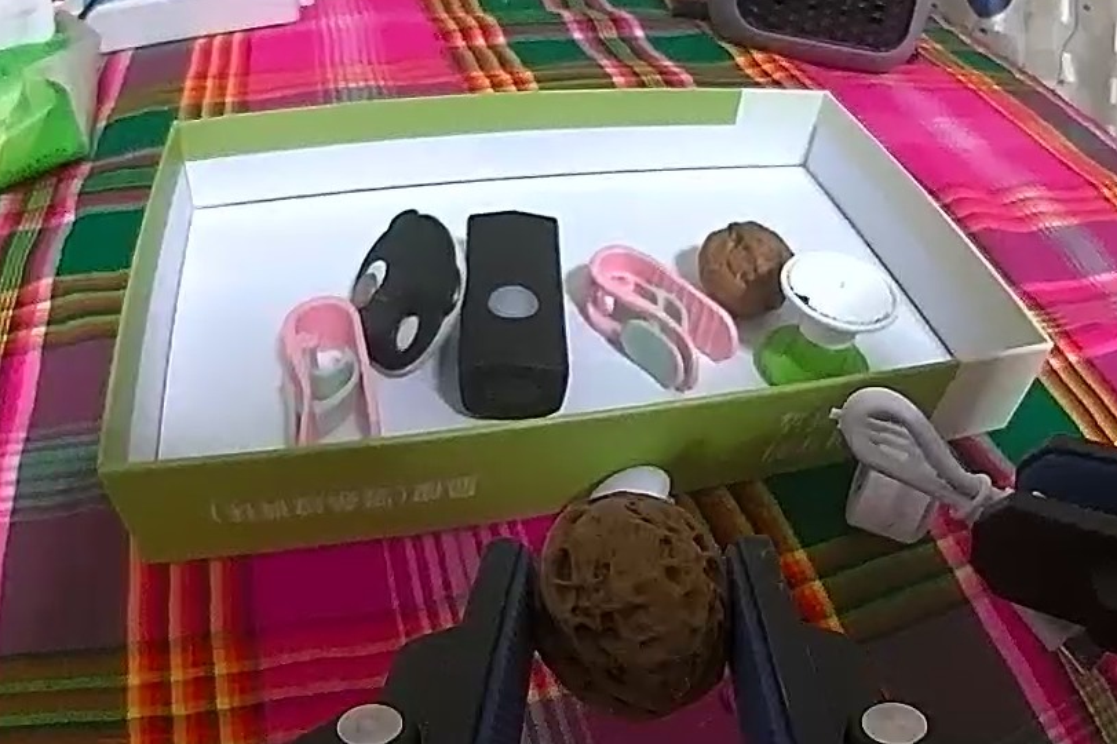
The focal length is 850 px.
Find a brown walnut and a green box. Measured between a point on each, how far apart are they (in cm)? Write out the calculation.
Brown walnut: at (631, 606), depth: about 10.3 cm
Green box: at (422, 500), depth: about 17.9 cm
Difference across the image: about 4.5 cm
Depth difference = 17.9 - 10.3 = 7.6 cm
Distance = sqrt(difference across the image^2 + depth difference^2) = sqrt(4.5^2 + 7.6^2) = 8.8 cm
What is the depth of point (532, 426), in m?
0.173
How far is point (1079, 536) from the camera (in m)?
0.108
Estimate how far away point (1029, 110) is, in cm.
44.3
